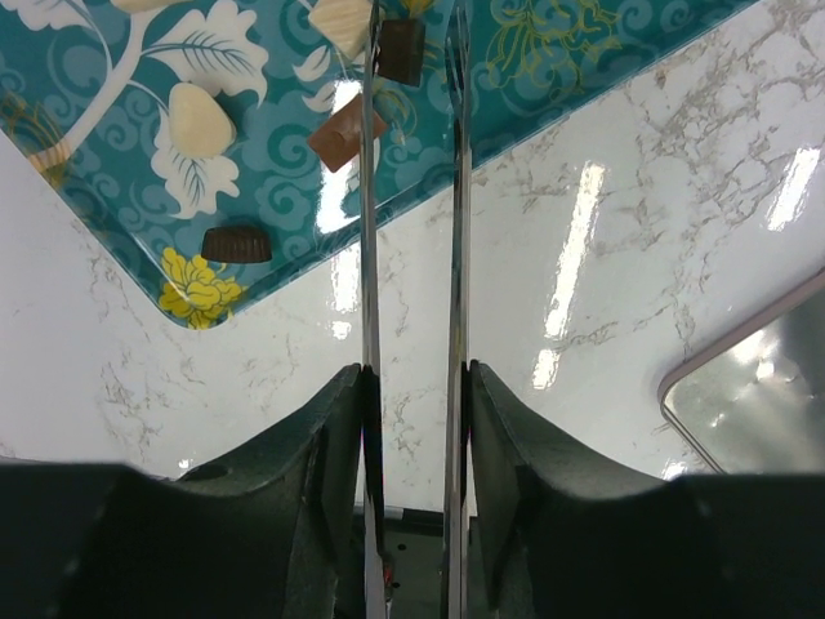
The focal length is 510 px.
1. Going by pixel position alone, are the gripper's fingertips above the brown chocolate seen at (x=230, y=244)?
No.
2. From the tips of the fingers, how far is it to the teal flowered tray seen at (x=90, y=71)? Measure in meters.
Distance from the fingertips to the teal flowered tray: 0.234 m.
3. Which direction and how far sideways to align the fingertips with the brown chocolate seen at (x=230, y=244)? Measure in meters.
In the left-right direction, the brown chocolate seen at (x=230, y=244) is displaced from the claw by 0.096 m left.
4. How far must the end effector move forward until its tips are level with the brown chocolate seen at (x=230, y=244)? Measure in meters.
Measured along the approach axis, the fingertips are short of the brown chocolate seen at (x=230, y=244) by 0.113 m.
